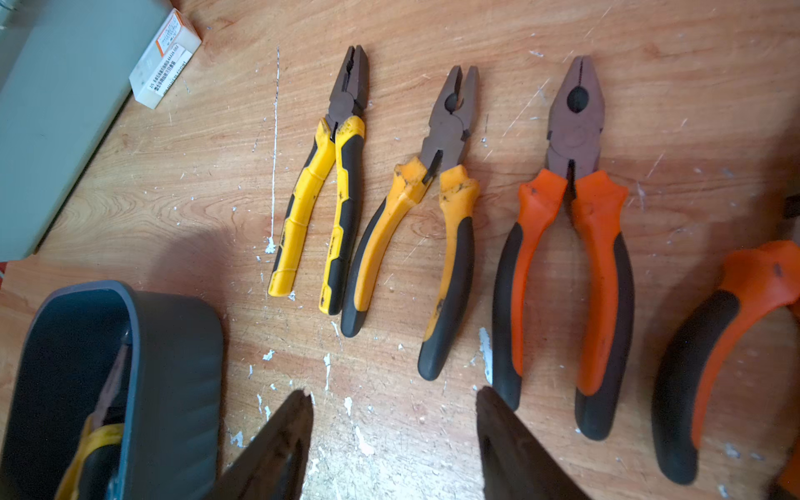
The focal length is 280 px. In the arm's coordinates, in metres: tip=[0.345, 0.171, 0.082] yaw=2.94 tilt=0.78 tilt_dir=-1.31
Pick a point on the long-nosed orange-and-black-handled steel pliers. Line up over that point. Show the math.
Long-nosed orange-and-black-handled steel pliers: pixel (579, 106)
Going straight down, the gripper lands at: (435, 372)
Offset right in the picture ≈ 0.076 m
Offset up in the picture ≈ 0.121 m
Picture right, in the arm's axes = (cos(yaw), sin(yaw)) = (cos(2.94), sin(2.94)) = (-0.980, 0.200)
Picture up, in the arm's axes = (-sin(yaw), cos(yaw)) = (-0.200, -0.980)
Move = offset right × picture right + offset up × picture up = 0.076 × (-0.980, 0.200) + 0.121 × (-0.200, -0.980) = (-0.099, -0.103) m
Target = tip + move = (0.345, 0.171) + (-0.099, -0.103) = (0.246, 0.068) m
Length of the move = √((-0.099)² + (-0.103)²) = 0.143 m
Lined up before the move (within 0.02 m)? 0.143 ≥ 0.02, so no
